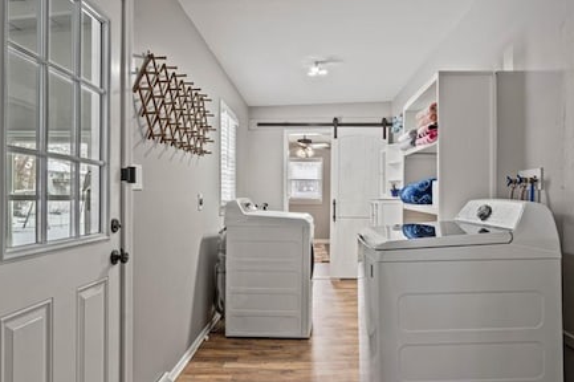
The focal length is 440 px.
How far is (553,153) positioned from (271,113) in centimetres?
461

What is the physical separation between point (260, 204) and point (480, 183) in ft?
13.4

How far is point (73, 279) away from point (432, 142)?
2001 millimetres

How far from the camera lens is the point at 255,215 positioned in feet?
11.6

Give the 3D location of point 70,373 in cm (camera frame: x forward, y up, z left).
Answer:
(166, -66, 78)

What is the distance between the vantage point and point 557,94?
1815 millimetres

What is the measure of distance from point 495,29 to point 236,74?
9.11 ft

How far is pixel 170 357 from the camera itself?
275 cm

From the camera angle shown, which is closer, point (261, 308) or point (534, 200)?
point (534, 200)

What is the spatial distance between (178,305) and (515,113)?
7.65 feet

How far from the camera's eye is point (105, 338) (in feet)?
6.32

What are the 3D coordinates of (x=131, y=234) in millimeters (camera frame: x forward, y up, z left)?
(2133, -202, 718)

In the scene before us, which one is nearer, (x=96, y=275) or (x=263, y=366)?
(x=96, y=275)

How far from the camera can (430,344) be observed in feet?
5.21

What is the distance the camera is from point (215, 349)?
11.0 ft

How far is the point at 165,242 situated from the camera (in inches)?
105

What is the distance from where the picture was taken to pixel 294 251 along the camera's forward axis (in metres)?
3.53

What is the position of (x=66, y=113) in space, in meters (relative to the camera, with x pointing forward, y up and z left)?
(1.66, 0.28, 0.78)

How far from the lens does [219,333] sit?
12.2 ft

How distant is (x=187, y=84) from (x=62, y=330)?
184 cm

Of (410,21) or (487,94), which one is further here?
(410,21)

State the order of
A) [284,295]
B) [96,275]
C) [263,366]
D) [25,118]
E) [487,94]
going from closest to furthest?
[25,118]
[96,275]
[487,94]
[263,366]
[284,295]

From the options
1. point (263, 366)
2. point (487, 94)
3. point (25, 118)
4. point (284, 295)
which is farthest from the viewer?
point (284, 295)
